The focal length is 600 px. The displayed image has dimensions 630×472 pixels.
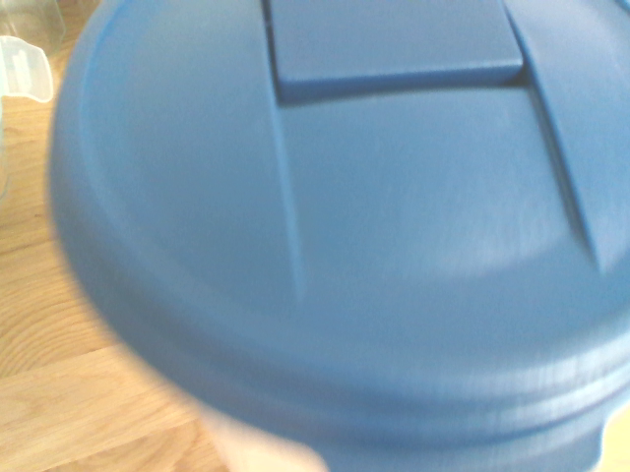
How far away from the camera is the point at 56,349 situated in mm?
305

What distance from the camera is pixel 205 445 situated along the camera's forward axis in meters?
0.287

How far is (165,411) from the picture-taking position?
29.3 cm

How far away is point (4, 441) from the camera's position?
281mm

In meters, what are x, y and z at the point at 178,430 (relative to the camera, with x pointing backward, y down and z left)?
(-0.289, 0.096, 0.066)

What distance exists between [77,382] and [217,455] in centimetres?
7.9

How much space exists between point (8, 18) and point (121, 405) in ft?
0.838

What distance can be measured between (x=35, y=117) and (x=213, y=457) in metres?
0.243

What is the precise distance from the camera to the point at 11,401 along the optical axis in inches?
11.43

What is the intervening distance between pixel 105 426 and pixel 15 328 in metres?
0.072

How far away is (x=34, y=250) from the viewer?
0.335 m

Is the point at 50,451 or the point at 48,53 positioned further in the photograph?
the point at 48,53

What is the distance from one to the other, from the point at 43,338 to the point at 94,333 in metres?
0.025

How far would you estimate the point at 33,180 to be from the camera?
1.178 feet

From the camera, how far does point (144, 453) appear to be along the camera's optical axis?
283 mm

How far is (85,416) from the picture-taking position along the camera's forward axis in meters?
0.290

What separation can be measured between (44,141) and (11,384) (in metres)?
0.155

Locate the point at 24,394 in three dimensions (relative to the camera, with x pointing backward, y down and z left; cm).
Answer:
(-29.3, 8.0, 14.2)

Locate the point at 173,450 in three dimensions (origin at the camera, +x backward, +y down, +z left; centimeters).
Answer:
(-28.5, 10.5, 6.7)
